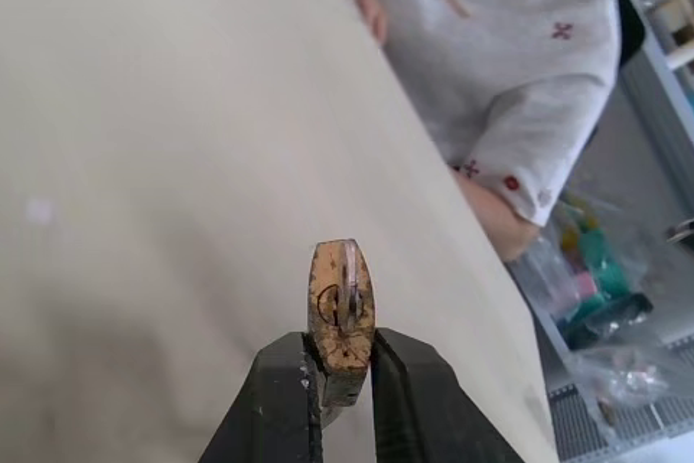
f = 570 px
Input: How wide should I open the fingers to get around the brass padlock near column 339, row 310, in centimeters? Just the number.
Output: 1.1
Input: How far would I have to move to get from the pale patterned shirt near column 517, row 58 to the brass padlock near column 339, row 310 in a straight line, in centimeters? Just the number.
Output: 77.6
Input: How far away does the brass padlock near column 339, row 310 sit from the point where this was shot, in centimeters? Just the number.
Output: 9.8
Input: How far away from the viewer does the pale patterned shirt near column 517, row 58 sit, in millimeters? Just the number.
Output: 738
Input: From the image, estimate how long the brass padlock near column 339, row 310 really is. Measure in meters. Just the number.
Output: 0.032
